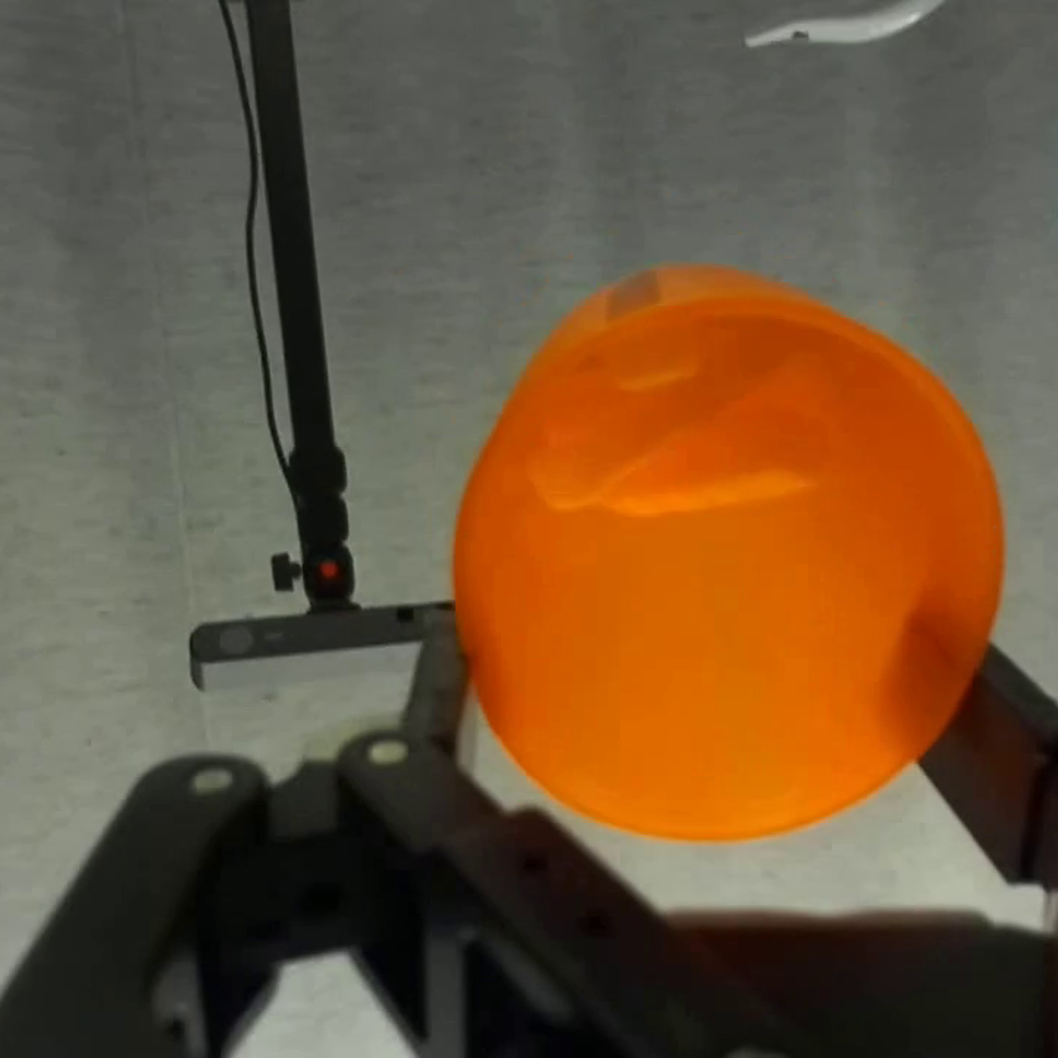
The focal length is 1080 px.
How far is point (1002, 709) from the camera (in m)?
0.13
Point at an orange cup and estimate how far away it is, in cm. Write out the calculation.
Pixel: (729, 648)
Edge pixels: (596, 820), (852, 320)
Span in the image = √((852 - 596)² + (820 - 320)²) = 562 px
Actual span ≈ 8.3 cm
Depth = focal length · actual span / span in the image = 1080 · 8.3 / 562 = 16.0 cm
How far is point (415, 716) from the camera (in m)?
0.13
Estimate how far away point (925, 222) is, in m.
1.08
